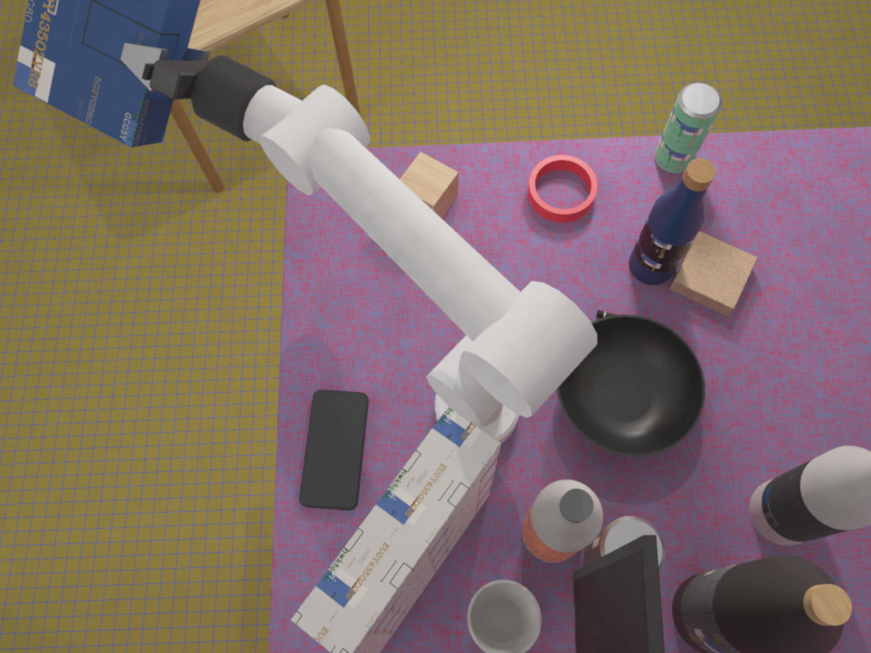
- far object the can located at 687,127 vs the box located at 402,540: The can
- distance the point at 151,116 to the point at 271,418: 94.1 centimetres
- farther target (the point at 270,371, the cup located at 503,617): The point at 270,371
